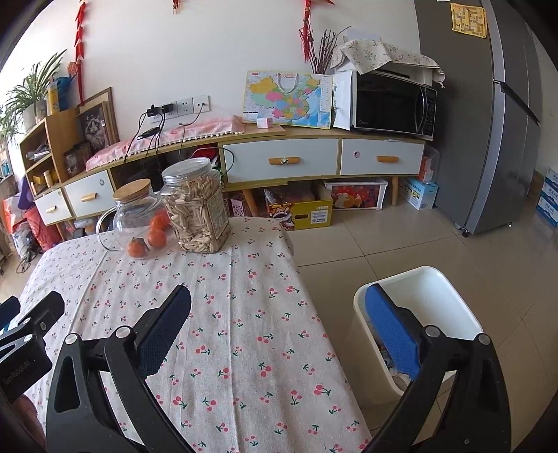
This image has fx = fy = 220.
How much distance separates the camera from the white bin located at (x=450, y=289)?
31.7cm.
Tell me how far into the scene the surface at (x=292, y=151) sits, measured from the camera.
Somewhere near 82.7cm.
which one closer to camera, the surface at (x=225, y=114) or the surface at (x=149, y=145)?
The surface at (x=149, y=145) is the nearer one.
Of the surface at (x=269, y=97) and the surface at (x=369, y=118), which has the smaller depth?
The closer one is the surface at (x=369, y=118).
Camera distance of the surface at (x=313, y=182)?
That's 109.3cm.
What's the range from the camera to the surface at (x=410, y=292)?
Depth: 38.5cm.
